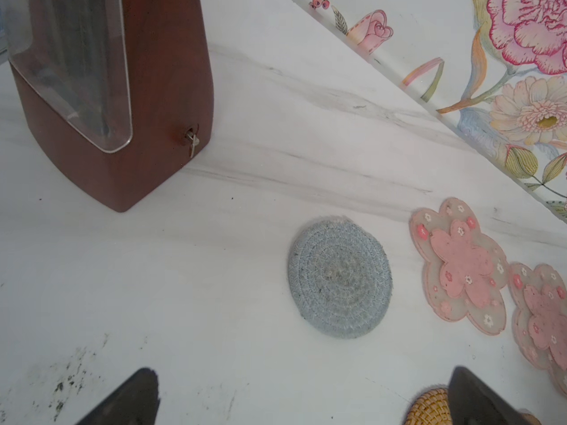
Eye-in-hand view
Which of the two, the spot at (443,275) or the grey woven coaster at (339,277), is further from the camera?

the spot at (443,275)

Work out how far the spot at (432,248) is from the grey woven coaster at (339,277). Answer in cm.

13.3 cm

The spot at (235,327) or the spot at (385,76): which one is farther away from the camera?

the spot at (385,76)

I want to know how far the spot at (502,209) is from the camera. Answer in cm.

40.8 cm

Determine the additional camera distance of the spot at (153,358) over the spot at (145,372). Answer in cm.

11.8 cm

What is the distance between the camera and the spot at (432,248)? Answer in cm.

33.4 cm

